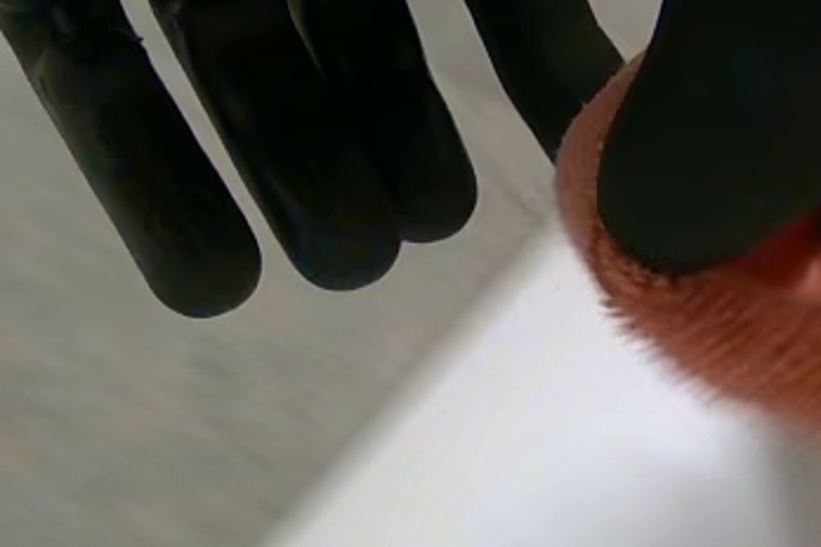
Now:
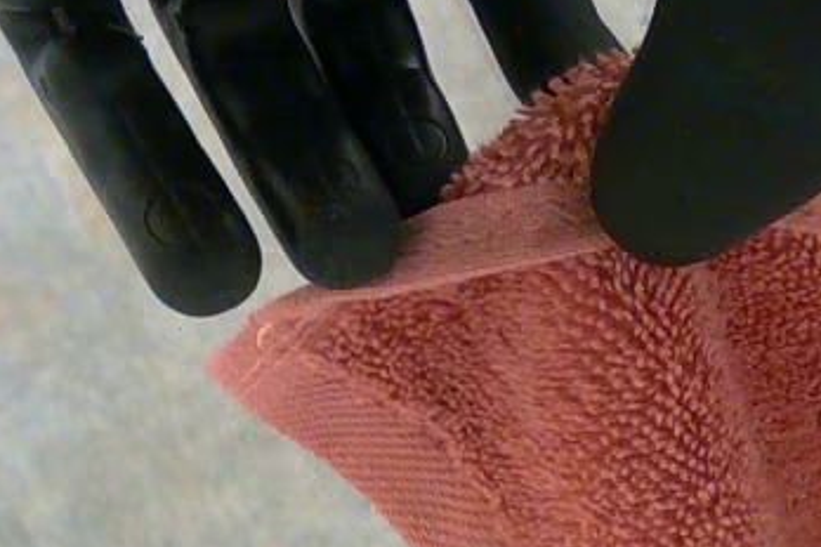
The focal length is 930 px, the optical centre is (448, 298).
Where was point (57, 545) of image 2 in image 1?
out of view
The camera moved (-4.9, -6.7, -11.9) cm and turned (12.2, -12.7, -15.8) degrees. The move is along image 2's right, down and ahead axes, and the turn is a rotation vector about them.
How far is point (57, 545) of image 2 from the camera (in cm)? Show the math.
In image 1: out of view, so can't triangulate
Estimated depth ≈ 62.0 cm
